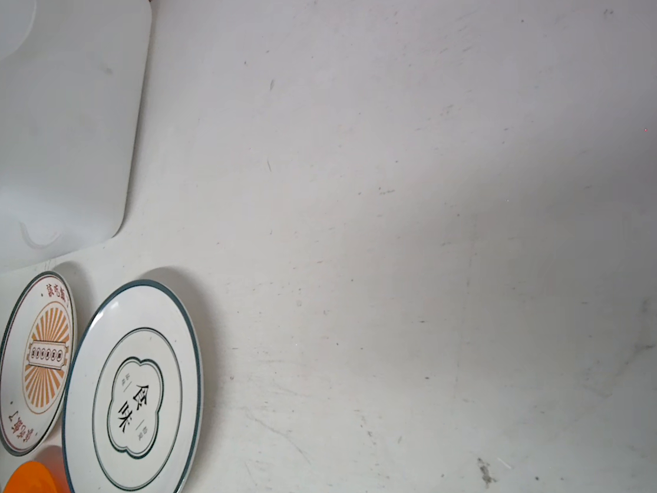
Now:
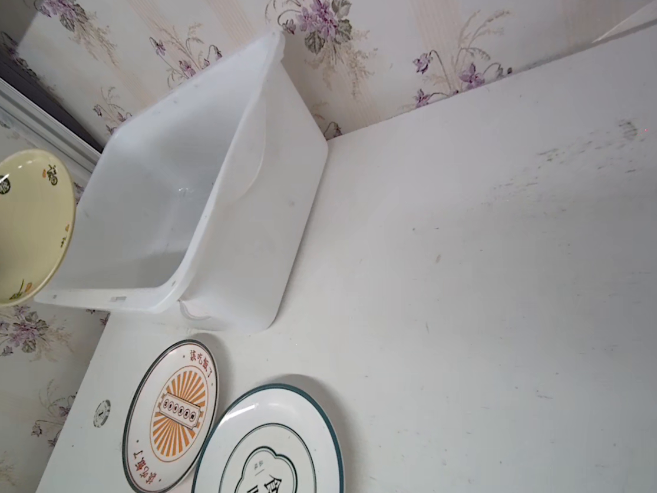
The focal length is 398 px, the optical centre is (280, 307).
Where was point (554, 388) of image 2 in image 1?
[395, 177]
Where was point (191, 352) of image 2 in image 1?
[47, 287]
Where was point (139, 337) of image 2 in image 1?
[2, 294]
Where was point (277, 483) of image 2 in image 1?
[145, 390]
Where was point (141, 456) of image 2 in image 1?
[17, 417]
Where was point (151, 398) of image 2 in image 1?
[19, 352]
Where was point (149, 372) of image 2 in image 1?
[10, 325]
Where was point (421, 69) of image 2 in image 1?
out of view
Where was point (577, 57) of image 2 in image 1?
out of view
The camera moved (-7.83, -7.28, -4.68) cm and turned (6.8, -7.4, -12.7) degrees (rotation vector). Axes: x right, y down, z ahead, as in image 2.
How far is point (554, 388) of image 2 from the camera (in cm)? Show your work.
Match in image 1: (395, 177)
Lens distortion: small, but non-square pixels can throw off triangulation
Estimated depth ≈ 26.2 cm
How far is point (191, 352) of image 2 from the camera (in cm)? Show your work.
Match in image 1: (47, 287)
Lens distortion: small
Without the rotation = (47, 287) rotated by (-6.8, 7.4, 12.7) degrees = (116, 292)
Shift in x = 116 - 191 = -75 px
Pixels from centre = 116 - 280 = -164 px
Depth = (focal length × move right - pixels from centre × move ahead) / shift = (398 × (-7.83) - (-164) × (-4.68)) / (-75) = (-3116.34 - 767.52) / (-75) = -3883.86 / (-75) = 51.8 cm
